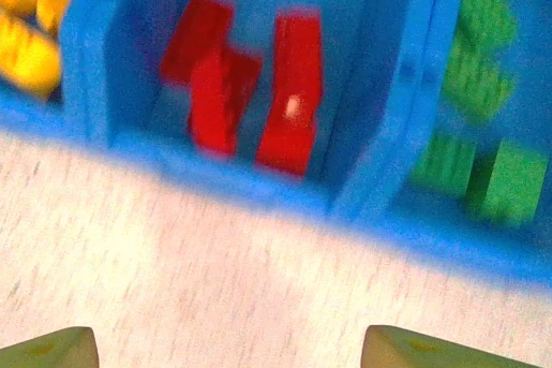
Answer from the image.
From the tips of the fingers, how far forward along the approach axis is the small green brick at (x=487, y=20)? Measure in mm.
252 mm.

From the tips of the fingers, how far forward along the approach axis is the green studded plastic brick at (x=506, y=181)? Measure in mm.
168 mm.

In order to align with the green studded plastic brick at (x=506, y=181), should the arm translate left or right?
Right.

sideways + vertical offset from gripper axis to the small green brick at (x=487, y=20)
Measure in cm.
18.5 cm to the right, 5.1 cm up.

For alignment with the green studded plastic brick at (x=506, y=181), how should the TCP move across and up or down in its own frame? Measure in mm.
174 mm to the right, 37 mm down.

